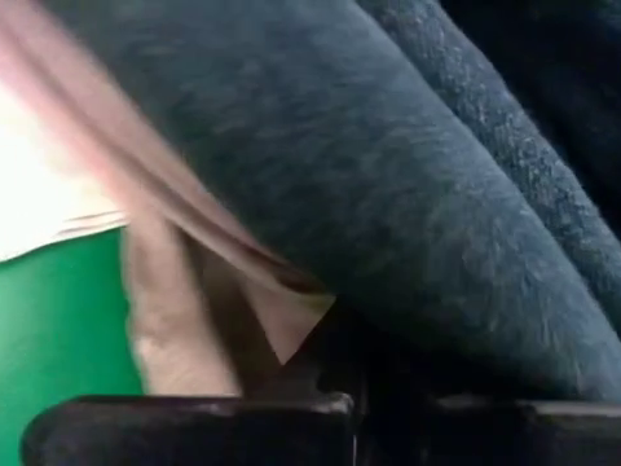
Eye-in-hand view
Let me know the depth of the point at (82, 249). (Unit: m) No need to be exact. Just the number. 0.12
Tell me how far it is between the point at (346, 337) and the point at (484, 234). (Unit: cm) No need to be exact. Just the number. 3
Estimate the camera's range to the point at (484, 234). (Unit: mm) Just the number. 60
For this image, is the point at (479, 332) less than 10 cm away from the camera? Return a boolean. True
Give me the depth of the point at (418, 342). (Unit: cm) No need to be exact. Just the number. 7
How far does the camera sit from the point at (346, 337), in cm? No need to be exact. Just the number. 8
